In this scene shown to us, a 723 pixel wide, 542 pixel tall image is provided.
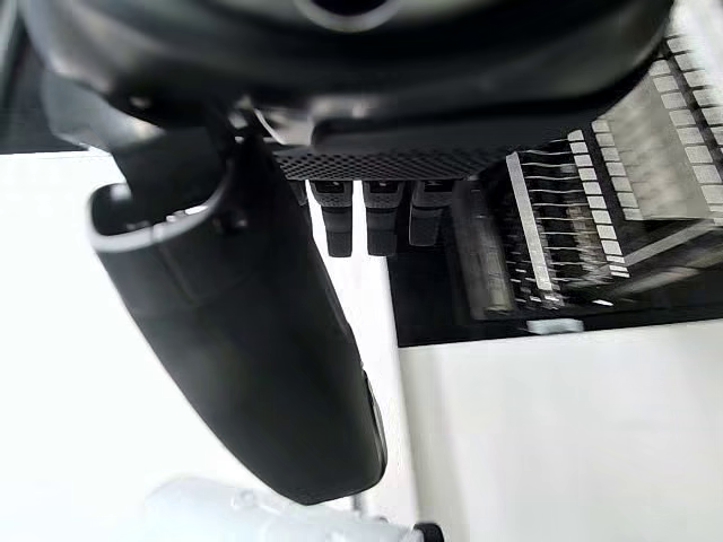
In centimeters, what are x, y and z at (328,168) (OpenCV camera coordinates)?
(-0.9, -2.6, 8.2)

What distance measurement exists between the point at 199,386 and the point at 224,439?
18 millimetres

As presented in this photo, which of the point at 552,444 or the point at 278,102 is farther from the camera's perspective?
the point at 552,444

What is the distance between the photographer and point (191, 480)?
6.68 inches

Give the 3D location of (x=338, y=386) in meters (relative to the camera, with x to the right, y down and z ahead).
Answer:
(-0.006, 0.024, 0.072)

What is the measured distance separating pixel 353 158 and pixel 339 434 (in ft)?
0.208

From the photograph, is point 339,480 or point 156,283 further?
point 339,480

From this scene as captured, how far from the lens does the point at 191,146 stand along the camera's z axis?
0.046 m

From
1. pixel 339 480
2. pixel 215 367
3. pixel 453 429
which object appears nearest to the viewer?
pixel 215 367

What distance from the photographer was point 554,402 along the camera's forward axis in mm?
384

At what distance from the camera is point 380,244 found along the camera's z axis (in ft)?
0.590

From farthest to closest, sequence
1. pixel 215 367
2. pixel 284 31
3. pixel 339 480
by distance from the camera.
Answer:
pixel 339 480
pixel 215 367
pixel 284 31

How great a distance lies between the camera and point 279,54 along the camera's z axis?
0.039 meters

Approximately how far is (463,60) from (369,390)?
79 millimetres

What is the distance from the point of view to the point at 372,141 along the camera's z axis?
0.055 metres

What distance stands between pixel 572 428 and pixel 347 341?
410 millimetres

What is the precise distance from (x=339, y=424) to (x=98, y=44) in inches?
3.00

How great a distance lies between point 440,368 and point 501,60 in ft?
1.201

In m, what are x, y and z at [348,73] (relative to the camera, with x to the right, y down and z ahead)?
(-0.002, -0.025, 0.042)

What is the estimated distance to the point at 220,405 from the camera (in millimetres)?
63

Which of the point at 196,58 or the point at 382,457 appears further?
the point at 382,457

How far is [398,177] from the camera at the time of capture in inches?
3.68

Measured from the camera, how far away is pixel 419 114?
0.155 feet
